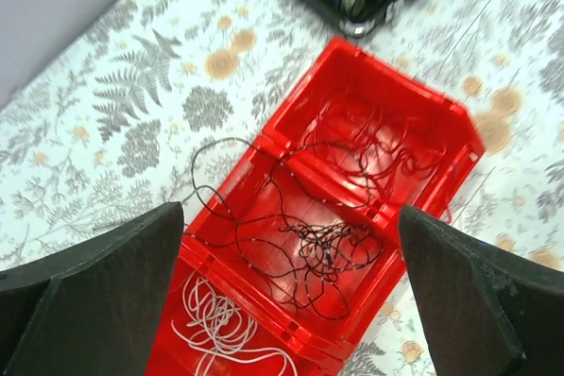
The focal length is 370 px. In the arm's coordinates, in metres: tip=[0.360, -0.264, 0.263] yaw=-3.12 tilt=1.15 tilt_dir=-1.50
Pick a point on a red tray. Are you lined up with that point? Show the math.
Red tray: pixel (416, 139)
Spot straight below the gripper: (316, 249)
Gap right in the picture: about 0.105 m
Gap up in the picture: about 0.114 m
Picture right, in the arm's axes = (cos(yaw), sin(yaw)) = (cos(-3.12), sin(-3.12)) = (-1.000, -0.022)
Picture up, in the arm's axes = (-sin(yaw), cos(yaw)) = (0.022, -1.000)
Move = gap right * picture right + gap up * picture up = 0.105 * (-1.000, -0.022) + 0.114 * (0.022, -1.000) = (-0.102, -0.116) m
New position = tip + move = (0.360, -0.264) + (-0.102, -0.116) = (0.258, -0.380) m
Distance to move = sqrt((-0.102)^2 + (-0.116)^2) = 0.154 m
Lined up (within 0.02 m)? 0.154 >= 0.02, so no
